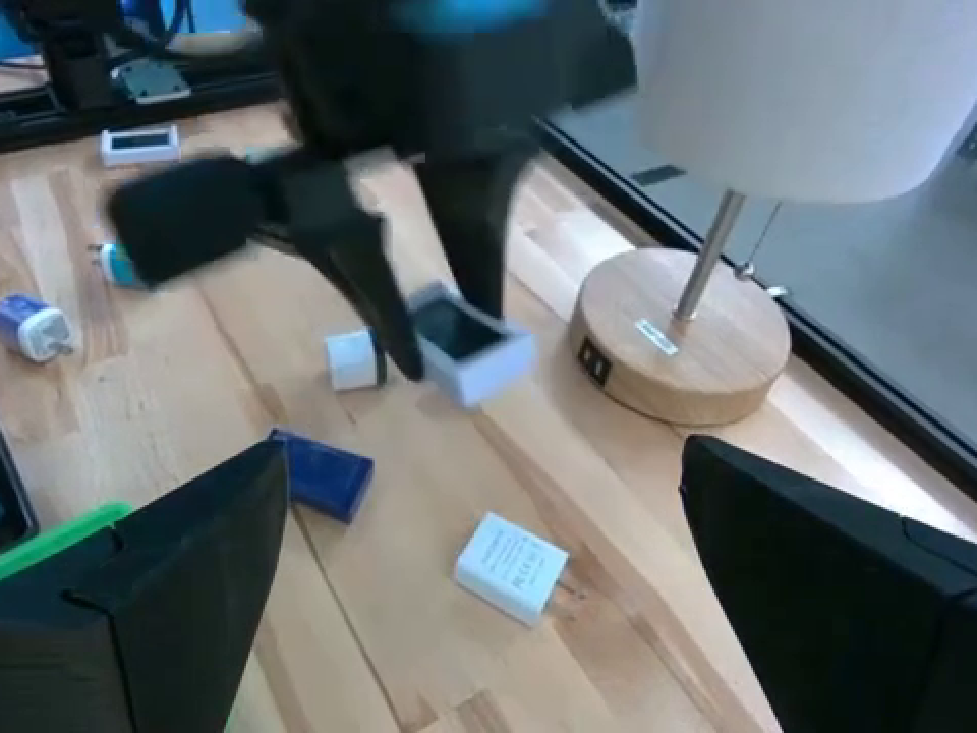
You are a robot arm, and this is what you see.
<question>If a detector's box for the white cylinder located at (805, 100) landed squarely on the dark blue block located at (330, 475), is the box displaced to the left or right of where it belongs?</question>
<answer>Left.</answer>
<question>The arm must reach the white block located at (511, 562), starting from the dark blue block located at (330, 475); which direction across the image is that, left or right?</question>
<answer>Right.</answer>
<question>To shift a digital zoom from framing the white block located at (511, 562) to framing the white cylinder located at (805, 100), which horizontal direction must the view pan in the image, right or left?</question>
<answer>Right.</answer>
